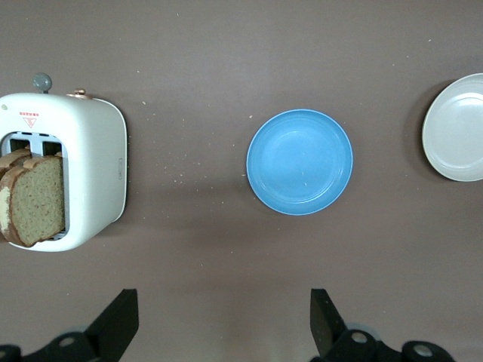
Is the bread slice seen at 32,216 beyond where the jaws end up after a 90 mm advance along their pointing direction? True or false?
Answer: true
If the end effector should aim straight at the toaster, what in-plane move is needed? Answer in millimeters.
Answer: left: 211, then up: 122
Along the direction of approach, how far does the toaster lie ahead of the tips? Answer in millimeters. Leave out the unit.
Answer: 236
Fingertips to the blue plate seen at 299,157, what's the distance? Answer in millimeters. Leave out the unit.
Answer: 425
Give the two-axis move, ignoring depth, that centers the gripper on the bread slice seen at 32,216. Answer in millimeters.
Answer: left: 254, then up: 4
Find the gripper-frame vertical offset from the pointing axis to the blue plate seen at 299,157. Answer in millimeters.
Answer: up: 77
